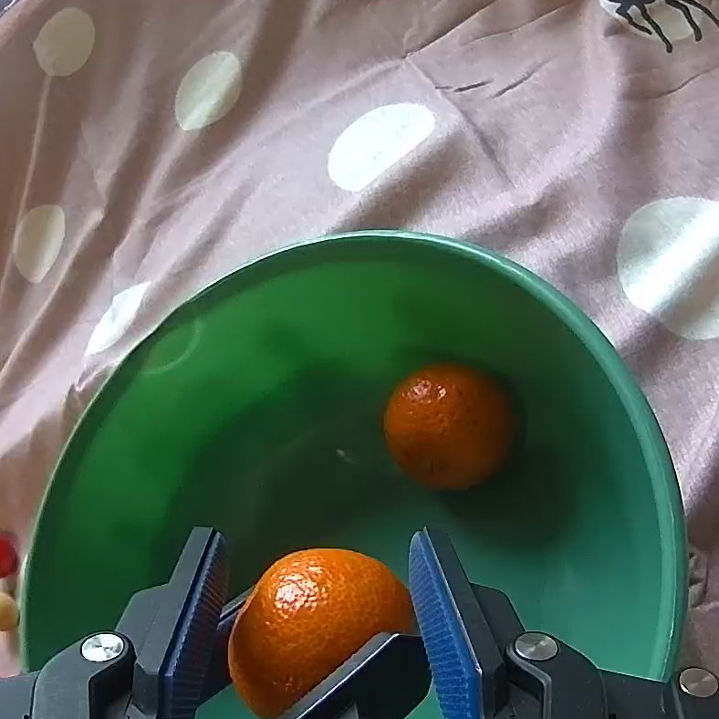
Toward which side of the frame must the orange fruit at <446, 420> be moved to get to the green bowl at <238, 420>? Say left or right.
left

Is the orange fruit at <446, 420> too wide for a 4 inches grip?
no

